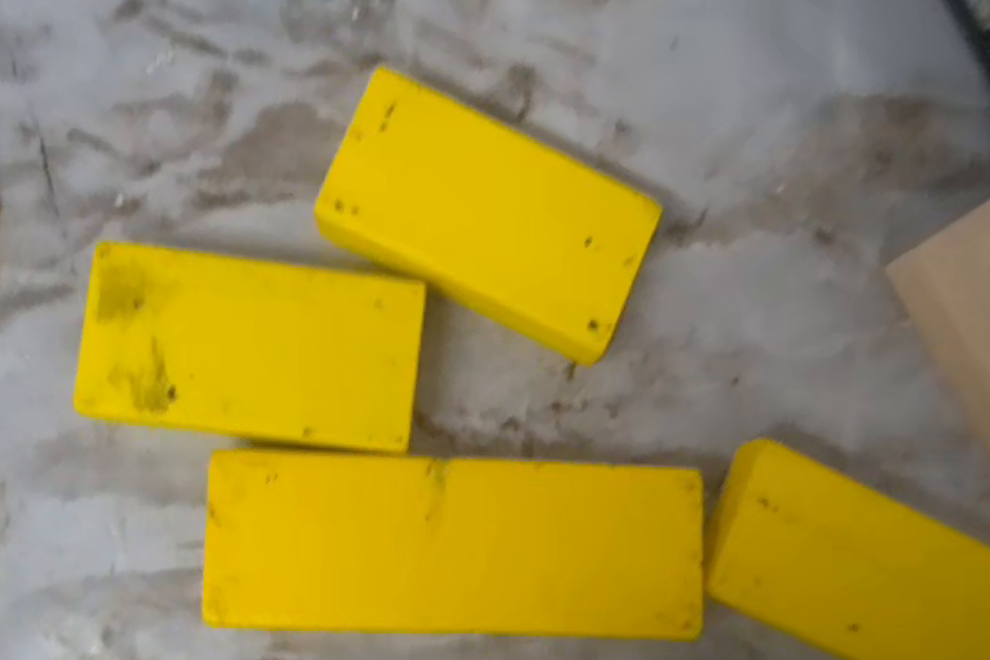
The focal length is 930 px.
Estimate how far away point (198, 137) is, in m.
0.186
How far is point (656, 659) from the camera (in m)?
0.185
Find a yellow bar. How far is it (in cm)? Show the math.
Position in the image: (386, 545)
Opposite edges: (206, 538), (700, 551)
Size in pixels = sqrt((700 - 206)**2 + (551 - 538)**2) = 494 px
Actual size ~ 8.9 cm
Distance from the camera = focal length * actual size / size in pixels = 930 * 8.9 / 494 = 16.8 cm
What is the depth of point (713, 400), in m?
0.191
